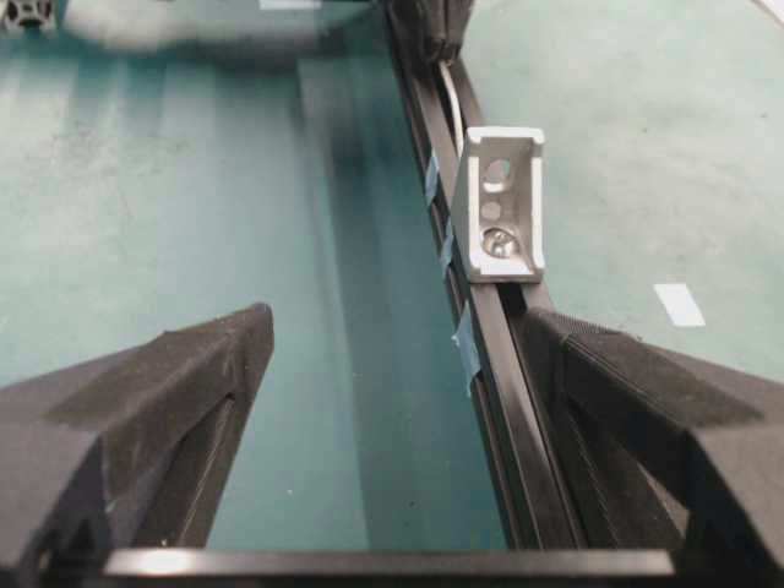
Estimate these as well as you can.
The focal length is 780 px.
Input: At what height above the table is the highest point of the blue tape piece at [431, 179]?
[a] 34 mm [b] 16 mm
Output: [a] 34 mm
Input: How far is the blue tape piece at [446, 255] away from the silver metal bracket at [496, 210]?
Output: 20 mm
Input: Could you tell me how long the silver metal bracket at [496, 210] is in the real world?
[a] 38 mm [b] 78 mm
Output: [a] 38 mm
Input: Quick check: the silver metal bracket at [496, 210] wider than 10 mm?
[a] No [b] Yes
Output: [b] Yes
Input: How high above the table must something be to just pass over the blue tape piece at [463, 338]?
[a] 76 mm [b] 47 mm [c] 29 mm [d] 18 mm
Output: [c] 29 mm
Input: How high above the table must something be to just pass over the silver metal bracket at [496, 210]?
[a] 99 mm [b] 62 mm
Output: [b] 62 mm
